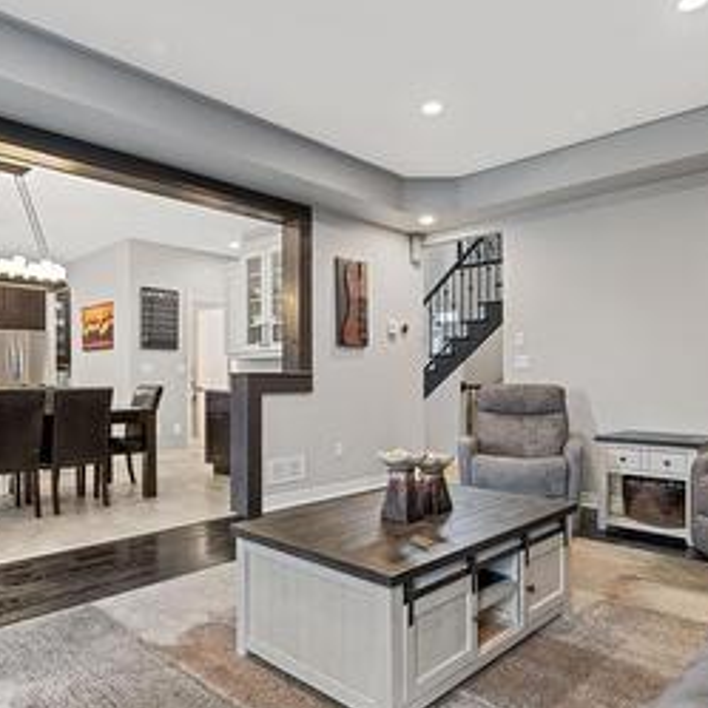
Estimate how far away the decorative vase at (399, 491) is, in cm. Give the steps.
Edges: (398, 448), (400, 524)
Physical span ≈ 31.2 cm
Span in pixels = √((400 - 398)² + (524 - 448)²) = 76 px
Focal length ≈ 580 px
Distance from the camera = focal length × physical span / span in pixels = 580 × 31.2 / 76 = 238.1 cm
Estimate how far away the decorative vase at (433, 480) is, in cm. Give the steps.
Edges: (433, 452), (434, 516)
Physical span ≈ 27.1 cm
Span in pixels = √((434 - 433)² + (516 - 452)²) = 64 px
Distance from the camera = focal length × physical span / span in pixels = 580 × 27.1 / 64 = 245.6 cm
